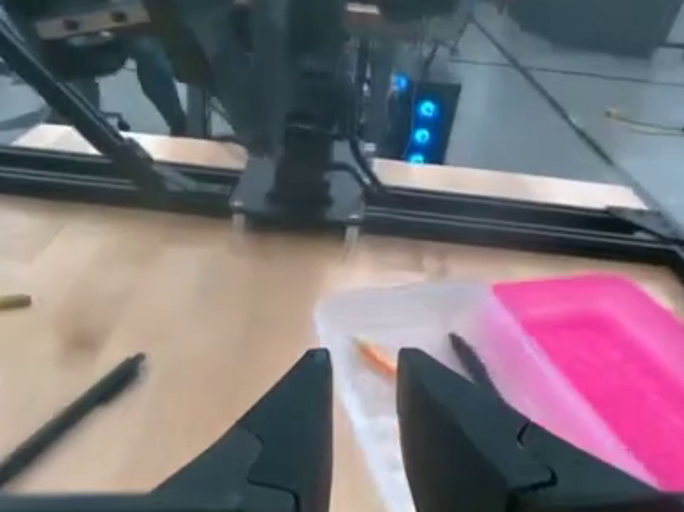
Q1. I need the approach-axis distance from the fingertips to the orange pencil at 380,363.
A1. roughly 0.253 m

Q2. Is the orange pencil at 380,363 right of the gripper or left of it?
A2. right

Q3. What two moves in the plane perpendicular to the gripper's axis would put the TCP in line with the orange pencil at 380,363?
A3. right by 0.032 m; down by 0.135 m

